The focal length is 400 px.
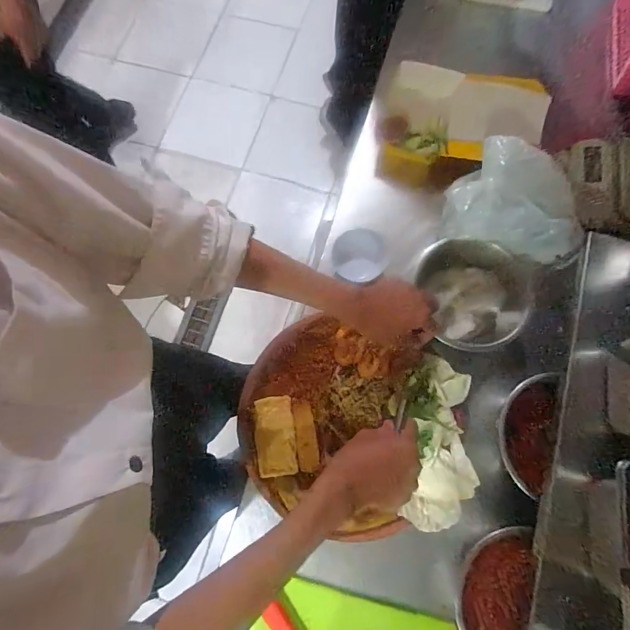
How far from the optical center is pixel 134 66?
190.9 cm

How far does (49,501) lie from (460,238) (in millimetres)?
567

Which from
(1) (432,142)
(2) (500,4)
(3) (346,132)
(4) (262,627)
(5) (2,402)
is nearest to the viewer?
(5) (2,402)

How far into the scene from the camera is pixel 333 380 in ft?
2.037

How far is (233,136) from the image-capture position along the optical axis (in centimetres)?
206.1

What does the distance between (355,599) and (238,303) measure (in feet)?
3.850

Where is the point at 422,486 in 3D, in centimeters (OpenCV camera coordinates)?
(14.8, 23.5, 54.5)

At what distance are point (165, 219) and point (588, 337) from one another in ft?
1.855

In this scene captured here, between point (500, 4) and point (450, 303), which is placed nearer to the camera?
point (450, 303)

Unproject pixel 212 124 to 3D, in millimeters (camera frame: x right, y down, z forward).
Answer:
(-528, -976, 2038)

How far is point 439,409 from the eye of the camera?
58.0 cm

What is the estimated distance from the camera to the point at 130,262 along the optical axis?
0.341 meters

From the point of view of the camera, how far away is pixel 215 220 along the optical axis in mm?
382

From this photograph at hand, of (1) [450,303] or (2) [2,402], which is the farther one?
(1) [450,303]

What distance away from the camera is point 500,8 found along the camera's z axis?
0.845 meters

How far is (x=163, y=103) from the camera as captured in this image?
2.008 m

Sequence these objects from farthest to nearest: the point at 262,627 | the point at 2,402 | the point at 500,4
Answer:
the point at 500,4 > the point at 262,627 > the point at 2,402

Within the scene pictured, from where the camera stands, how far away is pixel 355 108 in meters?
1.785

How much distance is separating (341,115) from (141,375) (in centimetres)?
177.3

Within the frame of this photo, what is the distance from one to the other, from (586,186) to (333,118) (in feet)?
4.426

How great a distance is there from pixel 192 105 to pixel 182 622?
2.173 meters

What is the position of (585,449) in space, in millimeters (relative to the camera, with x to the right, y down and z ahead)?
(348, 173, 510)
